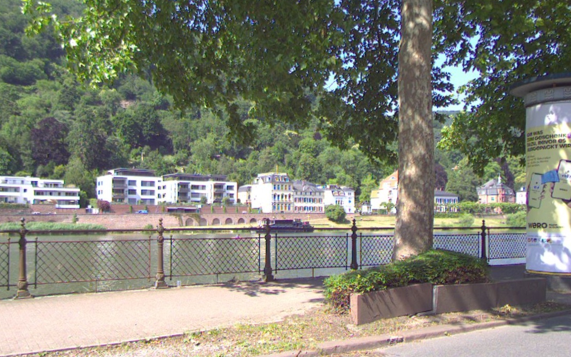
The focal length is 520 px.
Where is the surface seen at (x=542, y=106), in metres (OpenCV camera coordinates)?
(5.33, -1.43, 11.62)

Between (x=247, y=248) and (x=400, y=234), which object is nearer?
(x=400, y=234)

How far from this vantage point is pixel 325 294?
296 inches

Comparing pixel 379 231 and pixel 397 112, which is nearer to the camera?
pixel 397 112

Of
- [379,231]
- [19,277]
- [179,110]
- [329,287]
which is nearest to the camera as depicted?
[329,287]

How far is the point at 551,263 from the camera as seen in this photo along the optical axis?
11312 mm

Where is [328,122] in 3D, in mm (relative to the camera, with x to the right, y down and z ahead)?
(1429, -1808, 18219)

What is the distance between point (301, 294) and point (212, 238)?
2427 millimetres

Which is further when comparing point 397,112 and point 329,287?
point 397,112

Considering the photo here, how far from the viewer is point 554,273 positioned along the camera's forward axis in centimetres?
1128

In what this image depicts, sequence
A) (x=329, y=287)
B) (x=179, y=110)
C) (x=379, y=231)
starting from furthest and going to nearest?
(x=379, y=231) → (x=179, y=110) → (x=329, y=287)

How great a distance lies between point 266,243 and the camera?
36.9 feet

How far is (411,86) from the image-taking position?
9.23 meters

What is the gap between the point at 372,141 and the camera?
1702 cm

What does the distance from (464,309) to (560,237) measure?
4139 mm

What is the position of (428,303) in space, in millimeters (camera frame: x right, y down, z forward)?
(2141, 1809, 8040)

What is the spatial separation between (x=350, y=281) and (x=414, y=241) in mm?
2203

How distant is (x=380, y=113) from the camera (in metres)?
16.0

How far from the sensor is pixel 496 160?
20314mm

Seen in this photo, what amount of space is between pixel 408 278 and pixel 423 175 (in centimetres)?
202

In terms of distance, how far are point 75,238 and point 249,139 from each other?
143 inches

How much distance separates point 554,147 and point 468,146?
12418mm

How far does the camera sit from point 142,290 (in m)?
8.95
